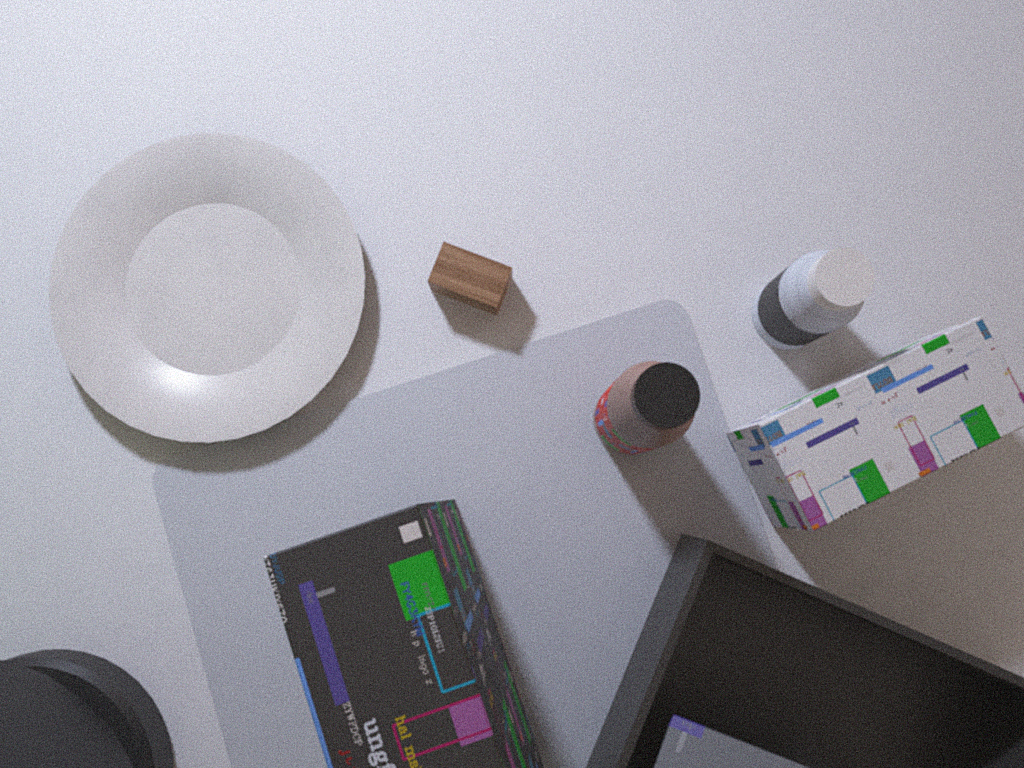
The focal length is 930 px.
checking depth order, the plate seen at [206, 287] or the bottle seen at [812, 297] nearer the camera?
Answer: I'd say the bottle.
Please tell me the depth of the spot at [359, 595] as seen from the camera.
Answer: Estimated at 32.8 centimeters.
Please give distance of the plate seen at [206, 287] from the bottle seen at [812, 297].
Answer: roughly 34.9 centimeters
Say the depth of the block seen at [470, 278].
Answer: 54.3 centimeters, roughly.
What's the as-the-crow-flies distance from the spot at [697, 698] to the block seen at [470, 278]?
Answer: 27.6 centimeters or so.
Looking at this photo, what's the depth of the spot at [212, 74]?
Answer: I'd estimate 58.4 centimeters.
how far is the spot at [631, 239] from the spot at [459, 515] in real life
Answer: Approximately 19.7 centimeters.
